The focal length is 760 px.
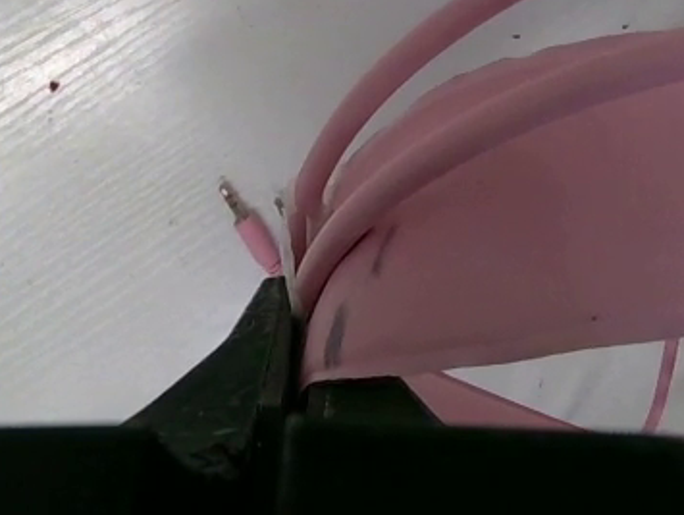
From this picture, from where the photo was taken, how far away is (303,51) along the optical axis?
0.852 feet

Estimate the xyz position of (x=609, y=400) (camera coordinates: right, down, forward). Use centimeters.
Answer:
(11.7, 6.2, 33.3)

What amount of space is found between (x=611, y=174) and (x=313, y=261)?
0.044m

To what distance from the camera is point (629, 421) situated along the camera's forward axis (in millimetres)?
338

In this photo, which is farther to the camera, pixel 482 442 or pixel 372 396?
pixel 372 396

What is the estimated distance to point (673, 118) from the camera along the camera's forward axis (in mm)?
87

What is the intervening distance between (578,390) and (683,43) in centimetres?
26.6

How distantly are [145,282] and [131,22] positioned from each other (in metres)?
0.093

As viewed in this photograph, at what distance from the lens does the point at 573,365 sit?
323mm

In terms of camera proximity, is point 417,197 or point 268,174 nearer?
point 417,197

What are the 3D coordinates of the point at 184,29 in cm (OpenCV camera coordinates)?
(-5.3, -7.6, 25.1)

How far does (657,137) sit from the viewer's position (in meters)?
0.087

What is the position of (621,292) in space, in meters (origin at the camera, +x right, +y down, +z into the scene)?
(0.031, 0.004, 0.084)

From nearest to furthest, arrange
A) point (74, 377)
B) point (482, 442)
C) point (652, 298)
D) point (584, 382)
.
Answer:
point (482, 442)
point (652, 298)
point (74, 377)
point (584, 382)

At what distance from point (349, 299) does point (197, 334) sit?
0.199 m

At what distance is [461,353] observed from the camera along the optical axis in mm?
89

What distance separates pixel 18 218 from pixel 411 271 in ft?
0.683

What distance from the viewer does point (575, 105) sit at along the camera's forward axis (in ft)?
0.289

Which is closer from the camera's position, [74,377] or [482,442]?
[482,442]

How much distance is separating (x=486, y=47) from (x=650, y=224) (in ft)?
0.649

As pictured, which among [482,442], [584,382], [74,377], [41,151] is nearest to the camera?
[482,442]

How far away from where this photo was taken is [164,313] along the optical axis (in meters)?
0.286

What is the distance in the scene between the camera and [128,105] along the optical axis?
257 mm
